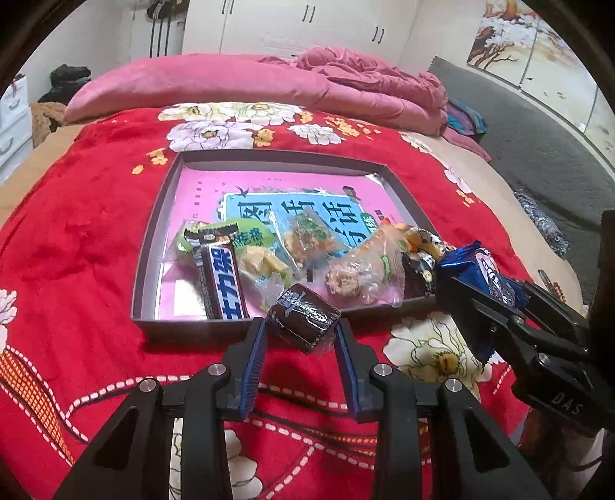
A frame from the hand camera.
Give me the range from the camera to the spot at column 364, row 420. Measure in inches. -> Approx. 2.6in.
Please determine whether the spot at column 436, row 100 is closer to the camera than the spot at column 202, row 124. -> No.
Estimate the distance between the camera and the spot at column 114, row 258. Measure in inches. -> Approx. 6.8in.
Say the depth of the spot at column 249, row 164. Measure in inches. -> Approx. 11.3in.
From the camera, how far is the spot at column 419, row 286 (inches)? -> Approx. 7.6in.
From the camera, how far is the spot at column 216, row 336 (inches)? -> Approx. 6.0in.
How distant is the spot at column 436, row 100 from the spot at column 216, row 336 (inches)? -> Approx. 44.8in.
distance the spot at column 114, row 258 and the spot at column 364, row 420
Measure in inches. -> Approx. 9.2in.
